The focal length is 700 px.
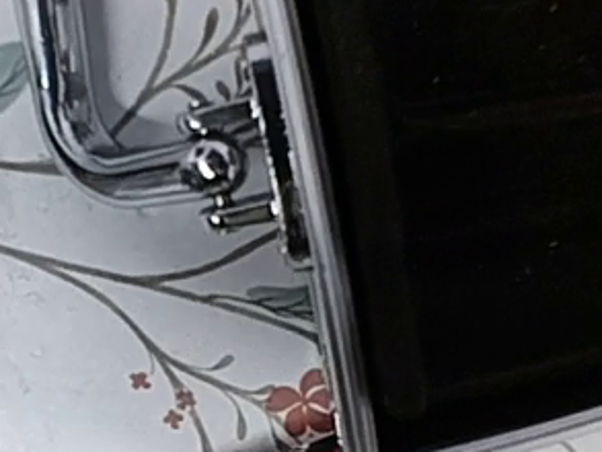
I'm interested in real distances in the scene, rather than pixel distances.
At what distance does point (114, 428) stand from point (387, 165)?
8.0cm

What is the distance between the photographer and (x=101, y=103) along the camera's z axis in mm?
122

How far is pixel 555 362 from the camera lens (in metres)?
0.115

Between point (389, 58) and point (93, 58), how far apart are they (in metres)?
0.053

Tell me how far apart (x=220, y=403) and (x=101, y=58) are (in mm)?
70

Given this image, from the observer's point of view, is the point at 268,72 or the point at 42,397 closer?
the point at 268,72

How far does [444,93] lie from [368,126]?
0.036 meters

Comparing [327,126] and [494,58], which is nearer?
[327,126]

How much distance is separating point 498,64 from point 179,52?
5.8cm

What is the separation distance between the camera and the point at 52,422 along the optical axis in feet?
0.432

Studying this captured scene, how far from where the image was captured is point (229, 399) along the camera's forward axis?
0.136 m

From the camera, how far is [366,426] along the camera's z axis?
0.105 metres

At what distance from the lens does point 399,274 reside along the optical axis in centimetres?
9.7

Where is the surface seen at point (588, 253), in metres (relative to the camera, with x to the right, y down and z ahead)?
(0.057, 0.005, 0.132)

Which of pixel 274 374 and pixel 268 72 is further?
pixel 274 374

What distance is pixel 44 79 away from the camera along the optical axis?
111 millimetres

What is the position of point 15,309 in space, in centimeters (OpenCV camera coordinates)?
(-5.5, 1.6, 12.7)

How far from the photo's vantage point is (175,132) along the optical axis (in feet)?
0.409

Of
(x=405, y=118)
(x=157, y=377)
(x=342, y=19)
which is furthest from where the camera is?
(x=157, y=377)

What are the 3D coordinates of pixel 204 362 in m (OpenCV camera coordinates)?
(-0.019, 0.027, 0.134)

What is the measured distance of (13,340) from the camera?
0.128 m

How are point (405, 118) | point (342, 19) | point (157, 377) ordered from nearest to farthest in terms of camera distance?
point (342, 19), point (405, 118), point (157, 377)

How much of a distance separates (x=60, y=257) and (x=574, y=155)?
3.89 inches
